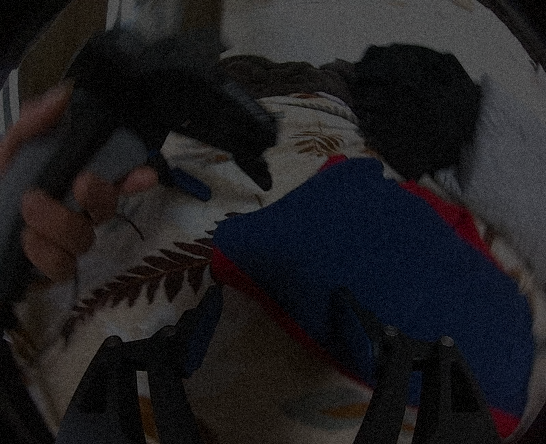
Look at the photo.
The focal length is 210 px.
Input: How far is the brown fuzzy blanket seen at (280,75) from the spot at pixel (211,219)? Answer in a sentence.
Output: The spot at pixel (211,219) lies at a distance from the brown fuzzy blanket seen at (280,75) of about 55.7 cm.
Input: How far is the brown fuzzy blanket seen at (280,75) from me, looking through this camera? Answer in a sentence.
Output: In camera coordinates, the brown fuzzy blanket seen at (280,75) has a depth of 50.0 cm.
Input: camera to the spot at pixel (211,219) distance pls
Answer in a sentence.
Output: From the lens, the spot at pixel (211,219) is about 19.5 cm away.
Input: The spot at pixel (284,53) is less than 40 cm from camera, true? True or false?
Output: False.
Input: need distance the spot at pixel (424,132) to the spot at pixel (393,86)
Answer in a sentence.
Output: The straight-line distance between the spot at pixel (424,132) and the spot at pixel (393,86) is 15.1 cm.
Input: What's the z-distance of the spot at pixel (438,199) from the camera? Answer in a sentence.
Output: The camera sees the spot at pixel (438,199) at a depth of 25.4 cm.
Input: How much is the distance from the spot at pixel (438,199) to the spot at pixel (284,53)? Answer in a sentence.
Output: The 3D distance between the spot at pixel (438,199) and the spot at pixel (284,53) comes to 93.5 cm.
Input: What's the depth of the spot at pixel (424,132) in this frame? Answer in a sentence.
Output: From where the picture was taken, the spot at pixel (424,132) is about 28.3 cm away.
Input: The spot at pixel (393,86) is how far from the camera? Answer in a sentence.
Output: Relative to the camera, the spot at pixel (393,86) sits at a depth of 33.0 cm.
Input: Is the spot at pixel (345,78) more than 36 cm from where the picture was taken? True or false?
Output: True.
